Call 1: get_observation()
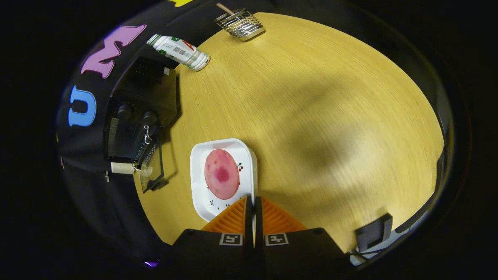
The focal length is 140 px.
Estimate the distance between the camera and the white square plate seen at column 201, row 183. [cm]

21.6 cm

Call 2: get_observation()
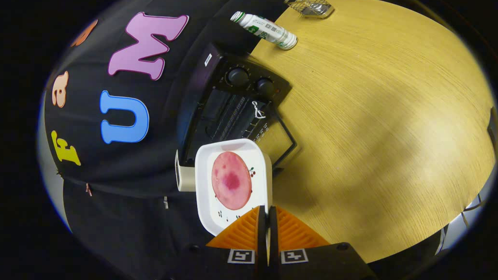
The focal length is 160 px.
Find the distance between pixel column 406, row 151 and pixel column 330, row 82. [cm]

20.9 cm

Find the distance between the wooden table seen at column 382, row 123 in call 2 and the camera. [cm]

17.7 cm

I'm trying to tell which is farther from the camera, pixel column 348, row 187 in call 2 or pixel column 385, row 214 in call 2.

Pixel column 348, row 187 in call 2

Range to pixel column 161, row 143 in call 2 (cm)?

80.0 cm

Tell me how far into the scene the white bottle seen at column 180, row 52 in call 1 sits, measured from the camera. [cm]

22.9 cm

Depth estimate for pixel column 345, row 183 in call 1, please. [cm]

12.6 cm

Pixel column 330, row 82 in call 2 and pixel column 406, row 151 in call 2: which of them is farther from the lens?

Pixel column 330, row 82 in call 2

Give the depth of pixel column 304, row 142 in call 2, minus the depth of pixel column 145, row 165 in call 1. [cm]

-5.2 cm

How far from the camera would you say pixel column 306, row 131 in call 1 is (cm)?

16.3 cm

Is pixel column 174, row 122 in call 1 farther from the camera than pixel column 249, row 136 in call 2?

No

